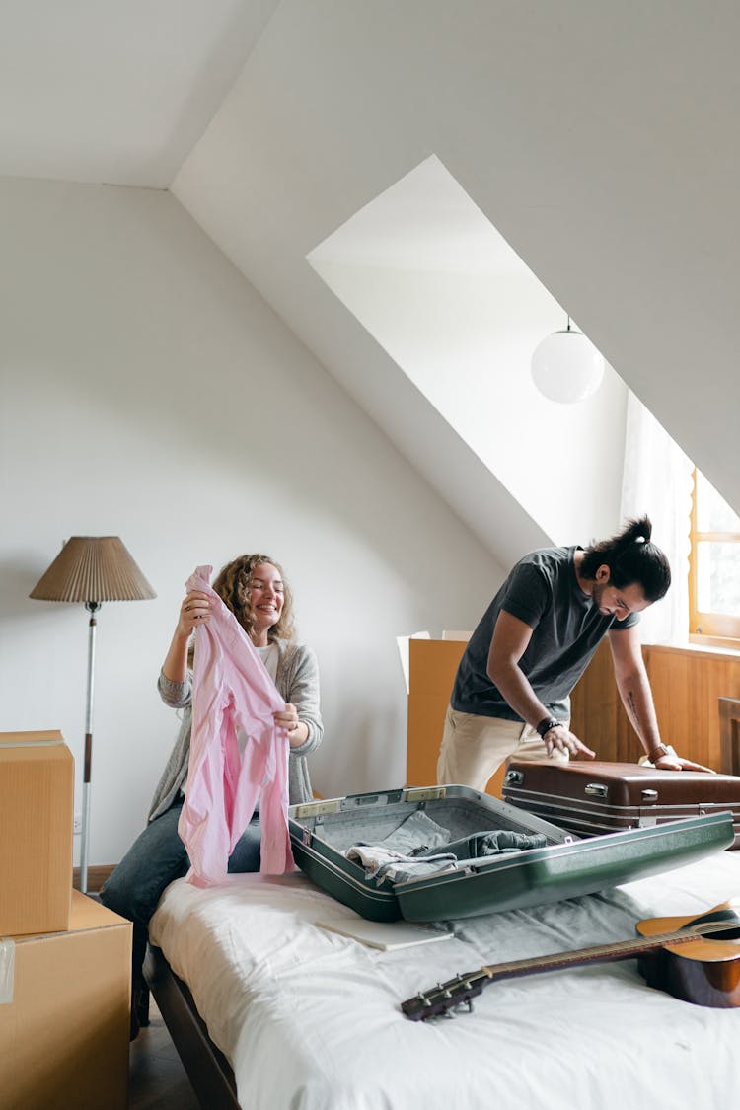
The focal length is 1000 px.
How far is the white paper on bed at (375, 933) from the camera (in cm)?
171.0
